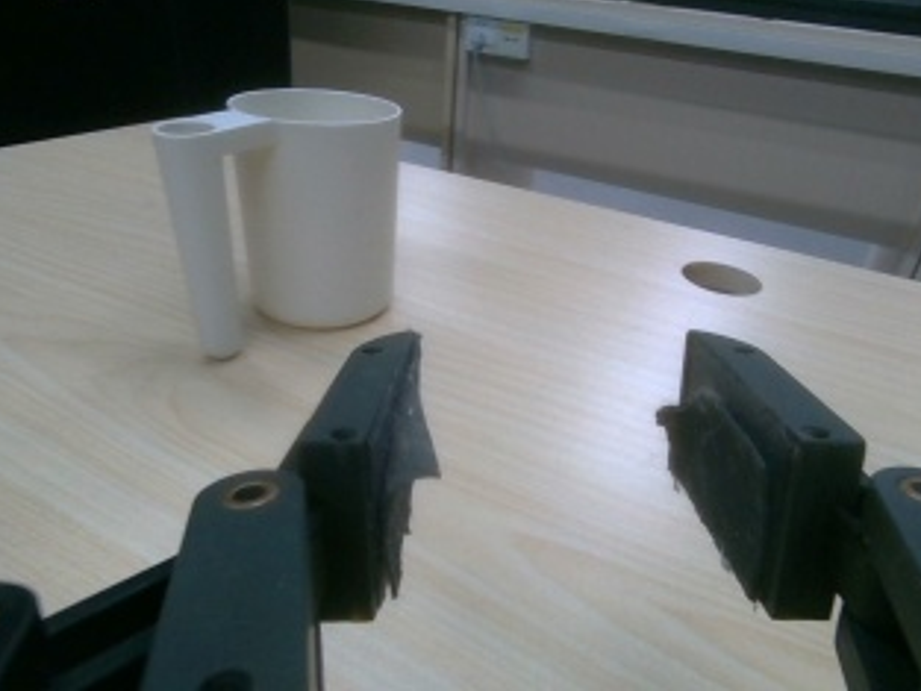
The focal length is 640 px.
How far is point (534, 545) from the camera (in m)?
0.203
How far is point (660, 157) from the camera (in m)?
1.581
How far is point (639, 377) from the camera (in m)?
0.295
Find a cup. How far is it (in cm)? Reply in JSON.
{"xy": [310, 139], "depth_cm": 25.3}
